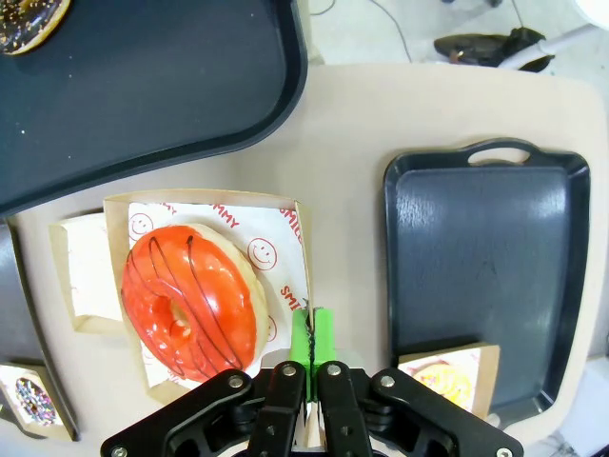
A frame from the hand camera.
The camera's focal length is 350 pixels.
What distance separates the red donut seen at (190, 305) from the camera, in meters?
0.144
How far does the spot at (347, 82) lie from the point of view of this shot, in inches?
13.1
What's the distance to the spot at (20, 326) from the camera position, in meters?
0.385
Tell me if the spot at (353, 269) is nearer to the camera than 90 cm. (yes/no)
Yes
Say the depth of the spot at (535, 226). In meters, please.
0.365
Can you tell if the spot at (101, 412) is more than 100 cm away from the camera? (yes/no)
No
